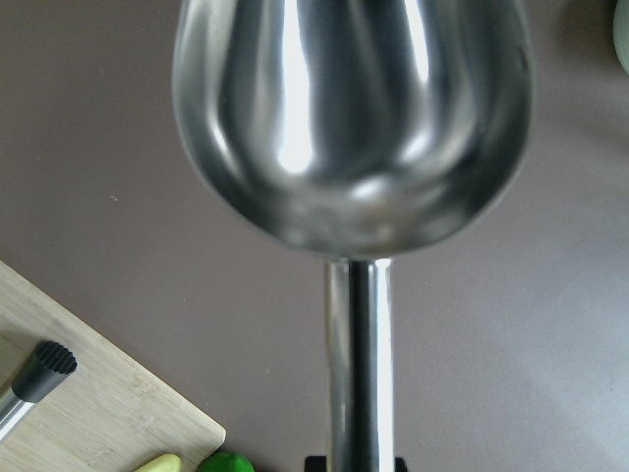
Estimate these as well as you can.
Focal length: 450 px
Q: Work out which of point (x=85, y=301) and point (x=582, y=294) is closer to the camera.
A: point (x=85, y=301)
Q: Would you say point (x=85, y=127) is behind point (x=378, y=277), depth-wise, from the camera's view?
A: yep
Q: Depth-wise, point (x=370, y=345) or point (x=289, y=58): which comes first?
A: point (x=370, y=345)
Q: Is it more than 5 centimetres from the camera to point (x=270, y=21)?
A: yep
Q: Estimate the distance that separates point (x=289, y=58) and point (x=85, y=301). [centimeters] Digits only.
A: 33.1
